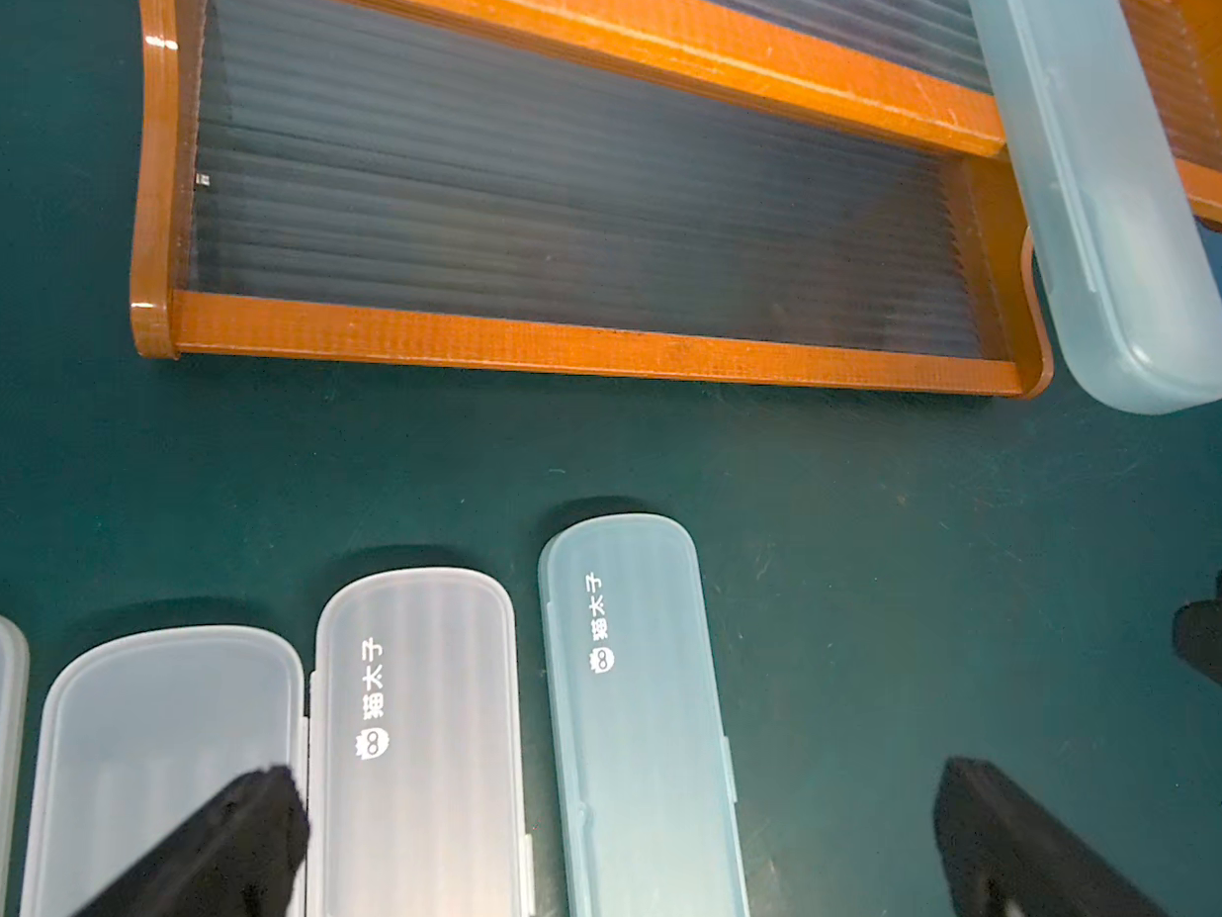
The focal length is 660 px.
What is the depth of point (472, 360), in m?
0.282
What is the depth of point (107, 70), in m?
0.269
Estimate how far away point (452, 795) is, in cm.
23.9
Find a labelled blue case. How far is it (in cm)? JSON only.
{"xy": [648, 787], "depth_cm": 27.0}
